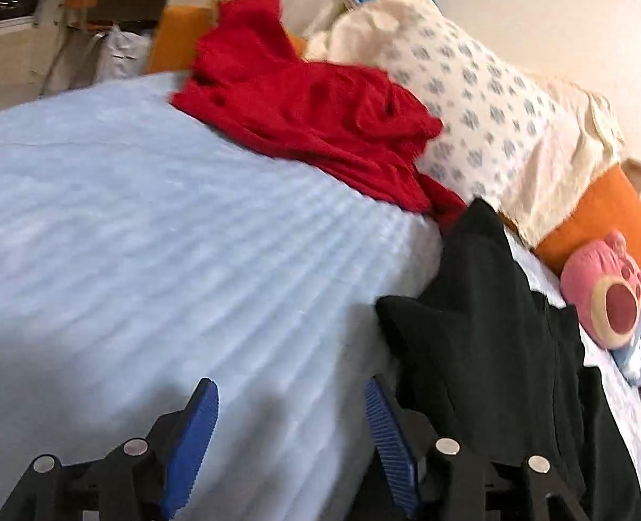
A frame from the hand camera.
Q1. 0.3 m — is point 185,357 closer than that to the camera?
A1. Yes

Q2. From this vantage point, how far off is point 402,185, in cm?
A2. Approximately 41.1 cm

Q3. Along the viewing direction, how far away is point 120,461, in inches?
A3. Approximately 2.2 in

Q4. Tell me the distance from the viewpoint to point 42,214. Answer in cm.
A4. Approximately 13.8 cm

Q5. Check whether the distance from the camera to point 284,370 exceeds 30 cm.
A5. No

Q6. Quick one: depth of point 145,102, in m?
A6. Approximately 0.296 m

